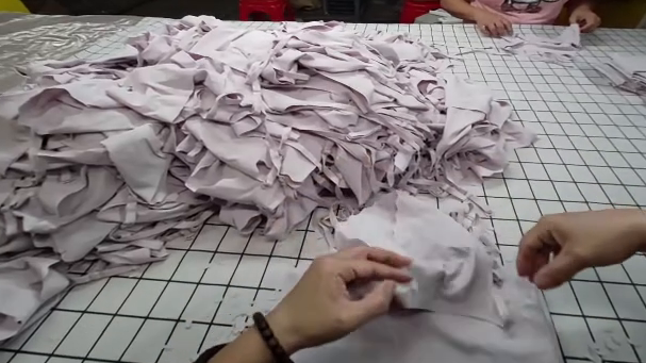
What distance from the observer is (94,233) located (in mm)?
517

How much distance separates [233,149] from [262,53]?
0.225 meters

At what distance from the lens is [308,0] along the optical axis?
2507mm

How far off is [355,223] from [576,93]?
0.690 metres

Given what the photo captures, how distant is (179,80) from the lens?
0.494 metres

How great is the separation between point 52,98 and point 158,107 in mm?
135

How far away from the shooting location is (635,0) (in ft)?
3.582

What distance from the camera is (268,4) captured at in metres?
1.927

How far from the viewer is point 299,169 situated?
0.484 m

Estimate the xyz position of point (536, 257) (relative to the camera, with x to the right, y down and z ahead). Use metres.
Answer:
(0.233, 0.105, 0.387)

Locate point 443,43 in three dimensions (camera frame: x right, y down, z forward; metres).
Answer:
(0.372, -0.559, 0.899)

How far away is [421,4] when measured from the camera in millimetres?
1673

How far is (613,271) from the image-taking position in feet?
1.501

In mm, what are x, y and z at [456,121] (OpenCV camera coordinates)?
(224, -131, 530)

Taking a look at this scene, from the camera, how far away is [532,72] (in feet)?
2.526
